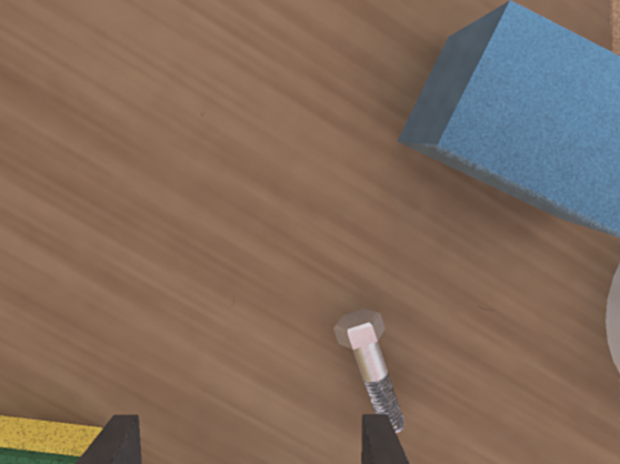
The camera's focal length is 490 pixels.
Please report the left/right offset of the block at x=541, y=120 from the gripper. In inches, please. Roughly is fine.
3 in right
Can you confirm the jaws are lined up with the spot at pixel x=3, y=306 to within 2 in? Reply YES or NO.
NO
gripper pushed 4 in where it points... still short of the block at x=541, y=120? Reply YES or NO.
NO
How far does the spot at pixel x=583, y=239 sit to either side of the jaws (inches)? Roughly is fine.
5 in right
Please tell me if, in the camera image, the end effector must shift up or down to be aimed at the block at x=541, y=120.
up
